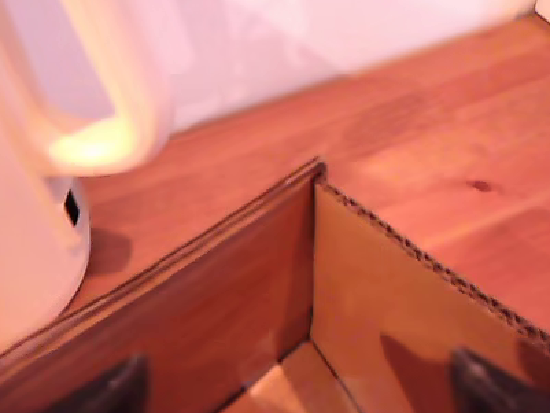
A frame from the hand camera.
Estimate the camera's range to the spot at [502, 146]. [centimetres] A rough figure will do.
Approximately 47 cm
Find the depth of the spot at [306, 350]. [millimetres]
Approximately 334 mm
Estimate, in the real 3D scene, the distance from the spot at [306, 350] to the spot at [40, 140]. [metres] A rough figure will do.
Approximately 0.17 m
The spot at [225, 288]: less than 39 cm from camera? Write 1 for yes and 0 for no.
1
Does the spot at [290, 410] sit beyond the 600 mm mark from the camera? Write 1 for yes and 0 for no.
0
